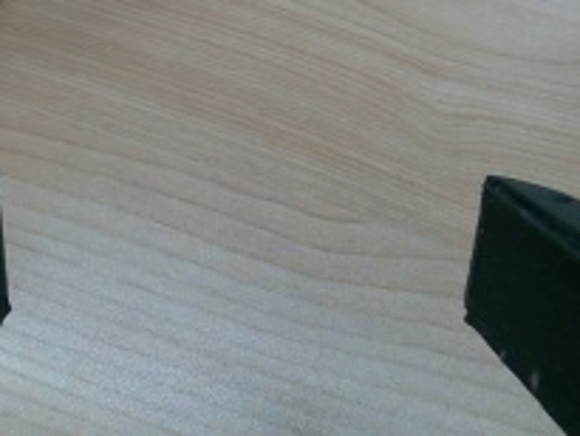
<question>How much distance separates the camera from the spot at (49, 363)?</question>
<answer>0.148m.</answer>
<question>Estimate the camera's range to the spot at (550, 83).</question>
<answer>0.220m.</answer>
<question>Who's farther from the camera here, the spot at (58, 341) or the spot at (406, 83)?</question>
<answer>The spot at (406, 83).</answer>
<question>Depth estimate for the spot at (400, 142), please.</question>
<answer>0.198m.</answer>
<question>Is the camera closer to the spot at (91, 41) than to the spot at (519, 307)?</question>
<answer>No.</answer>
